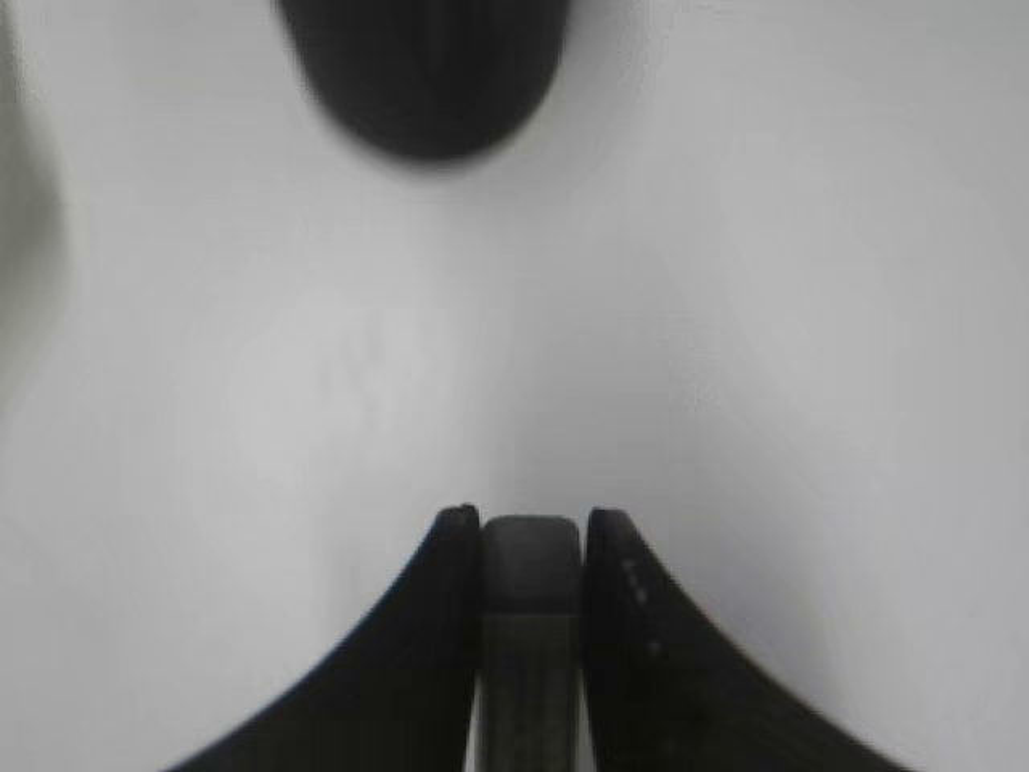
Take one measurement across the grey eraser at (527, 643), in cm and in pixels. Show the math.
Actual span ≈ 1.3 cm
Edge pixels: (483, 642), (578, 645)
Span in the image = √((578 - 483)² + (645 - 642)²) = 95 px
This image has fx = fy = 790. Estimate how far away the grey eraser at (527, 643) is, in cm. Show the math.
Depth = focal length × actual span / span in the image = 790 × 1.3 / 95 = 10.8 cm
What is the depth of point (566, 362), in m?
0.220
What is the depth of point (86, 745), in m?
0.203
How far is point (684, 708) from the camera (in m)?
0.070
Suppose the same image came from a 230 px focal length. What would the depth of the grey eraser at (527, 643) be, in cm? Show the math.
Depth = focal length × actual span / span in the image = 230 × 1.3 / 95 = 3.1 cm
